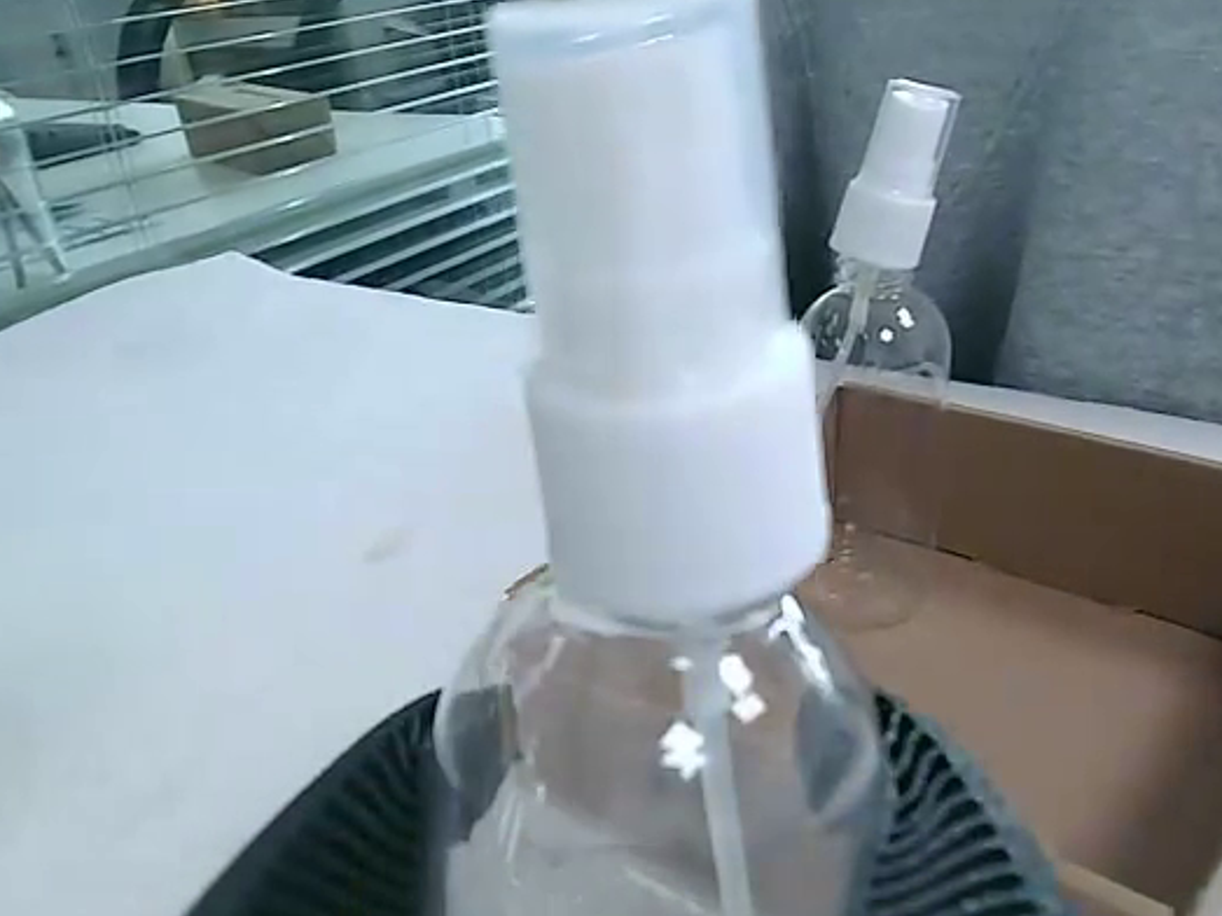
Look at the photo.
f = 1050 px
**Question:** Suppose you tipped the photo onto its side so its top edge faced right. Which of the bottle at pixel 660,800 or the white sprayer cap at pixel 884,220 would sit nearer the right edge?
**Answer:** The white sprayer cap

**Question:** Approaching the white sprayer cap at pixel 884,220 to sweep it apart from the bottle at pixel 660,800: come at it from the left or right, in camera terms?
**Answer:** Left

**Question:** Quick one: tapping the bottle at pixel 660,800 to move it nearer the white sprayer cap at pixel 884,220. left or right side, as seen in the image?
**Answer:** Left

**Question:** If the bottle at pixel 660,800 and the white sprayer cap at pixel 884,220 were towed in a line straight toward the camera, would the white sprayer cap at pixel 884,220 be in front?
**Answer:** No

